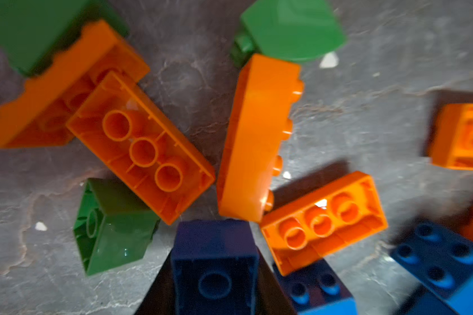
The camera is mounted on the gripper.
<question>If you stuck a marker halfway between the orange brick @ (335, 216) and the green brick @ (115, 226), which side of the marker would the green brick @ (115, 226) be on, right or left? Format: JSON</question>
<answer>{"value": "left"}</answer>
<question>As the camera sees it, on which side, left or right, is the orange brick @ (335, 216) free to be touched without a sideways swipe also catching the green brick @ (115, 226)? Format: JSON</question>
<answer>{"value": "right"}</answer>
